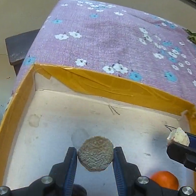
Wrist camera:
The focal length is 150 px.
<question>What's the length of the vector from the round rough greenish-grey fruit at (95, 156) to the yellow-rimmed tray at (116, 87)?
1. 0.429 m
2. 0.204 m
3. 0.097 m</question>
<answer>3</answer>
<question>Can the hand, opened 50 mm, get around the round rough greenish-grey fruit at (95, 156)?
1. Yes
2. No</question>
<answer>1</answer>
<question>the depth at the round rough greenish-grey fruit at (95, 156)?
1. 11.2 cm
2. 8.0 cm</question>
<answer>1</answer>
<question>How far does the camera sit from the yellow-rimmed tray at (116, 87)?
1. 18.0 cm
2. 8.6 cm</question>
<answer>1</answer>
